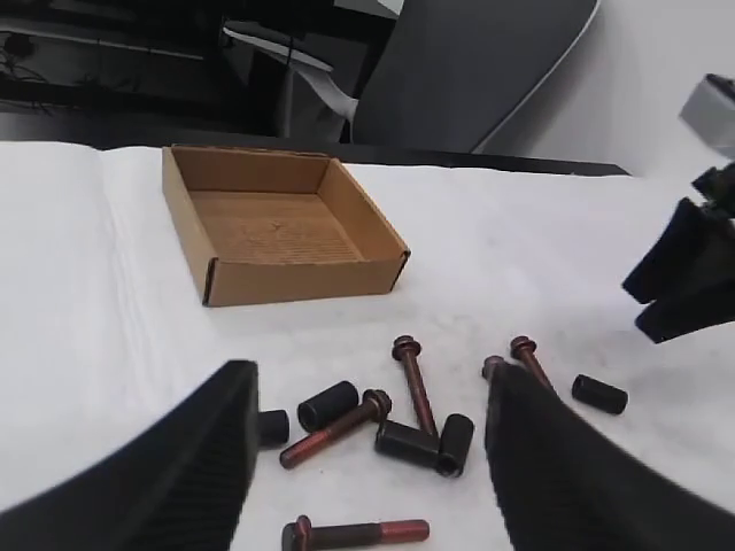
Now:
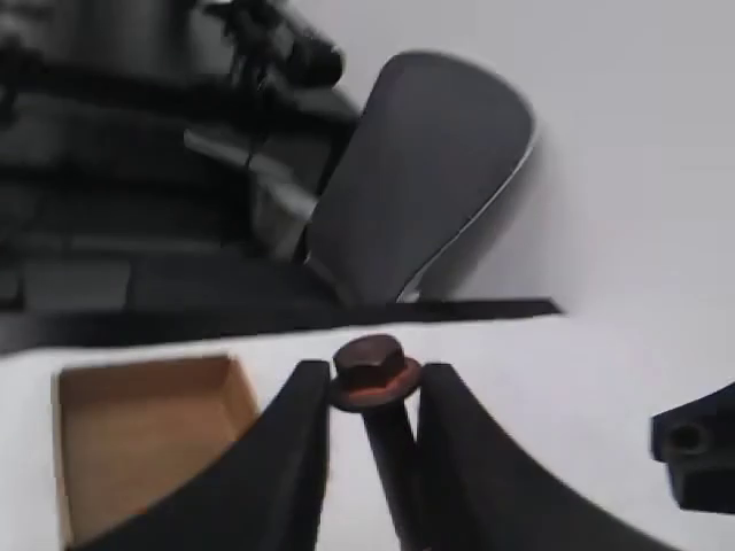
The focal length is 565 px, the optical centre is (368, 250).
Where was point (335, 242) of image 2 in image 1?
[381, 136]
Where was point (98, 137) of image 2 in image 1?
[119, 64]
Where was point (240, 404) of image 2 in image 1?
[346, 194]
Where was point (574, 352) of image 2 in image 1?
[651, 205]
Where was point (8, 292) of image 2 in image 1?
hidden
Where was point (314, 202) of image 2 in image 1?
[353, 101]
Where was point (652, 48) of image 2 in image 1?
out of view
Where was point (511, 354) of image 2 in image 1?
[590, 200]
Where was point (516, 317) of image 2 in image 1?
[587, 175]
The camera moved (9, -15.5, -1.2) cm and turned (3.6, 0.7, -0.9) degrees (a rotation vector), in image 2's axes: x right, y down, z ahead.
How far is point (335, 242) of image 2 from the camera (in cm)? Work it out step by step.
Same point in image 1: (381, 136)
Lens distortion: small
Without the rotation = (381, 136) rotated by (-3.6, -0.7, 0.9) degrees = (375, 173)
Disparity in y = 173 - 242 = -69 px
Pixels from centre = 173 - 250 = -77 px
Depth = (focal length * move down - pixels from centre * move ahead) / disparity = (565 * (-15.5) - (-77) * (-1.2)) / (-69) = (-8757.5 - 92.4) / (-69) = -8849.9 / (-69) = 128.3 cm
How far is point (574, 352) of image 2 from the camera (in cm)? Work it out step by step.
Same point in image 1: (651, 205)
Lens distortion: small
Without the rotation = (651, 205) rotated by (-3.6, -0.7, 0.9) degrees = (642, 245)
Disparity in y = 245 - 352 = -107 px
Pixels from centre = 245 - 250 = -5 px
Depth = (focal length * move down - pixels from centre * move ahead) / disparity = (565 * (-15.5) - (-5) * (-1.2)) / (-107) = (-8757.5 - 6) / (-107) = -8763.5 / (-107) = 81.9 cm
